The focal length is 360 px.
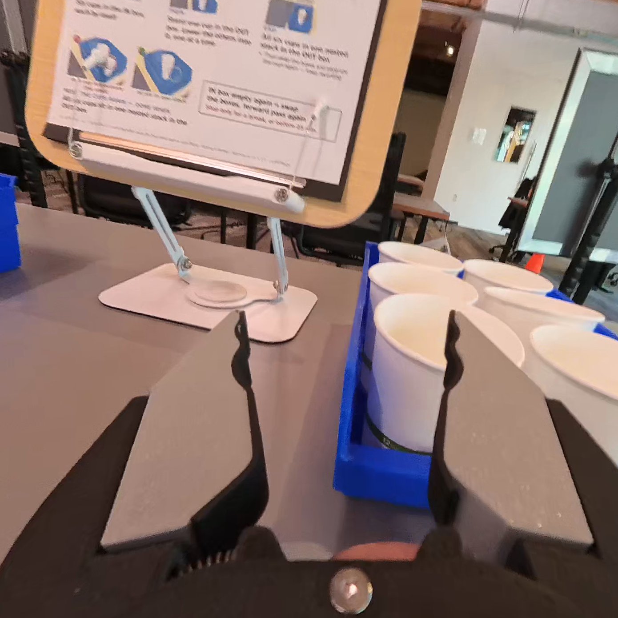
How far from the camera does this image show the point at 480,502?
2.31 inches

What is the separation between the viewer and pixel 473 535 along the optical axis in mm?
60

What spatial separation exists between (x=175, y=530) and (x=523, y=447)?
69 millimetres

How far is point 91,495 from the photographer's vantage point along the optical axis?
0.221 ft

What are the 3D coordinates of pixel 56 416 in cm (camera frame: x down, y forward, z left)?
(7.7, 26.4, 17.2)

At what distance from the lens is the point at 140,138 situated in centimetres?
36.6

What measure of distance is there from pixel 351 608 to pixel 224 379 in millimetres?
61

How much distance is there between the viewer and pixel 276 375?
1.103ft

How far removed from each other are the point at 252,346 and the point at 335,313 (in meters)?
0.14

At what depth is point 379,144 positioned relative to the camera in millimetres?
327

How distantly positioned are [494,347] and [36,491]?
251 mm

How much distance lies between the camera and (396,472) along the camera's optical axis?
18.2cm

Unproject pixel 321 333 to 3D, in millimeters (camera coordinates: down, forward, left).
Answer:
(33, 422, -18)

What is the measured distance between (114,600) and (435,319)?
20.7cm

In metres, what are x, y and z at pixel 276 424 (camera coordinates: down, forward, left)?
(0.093, 0.276, 0.023)

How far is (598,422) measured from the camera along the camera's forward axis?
17.0 centimetres

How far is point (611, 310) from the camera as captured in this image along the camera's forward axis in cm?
319.6

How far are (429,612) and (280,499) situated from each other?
0.19m
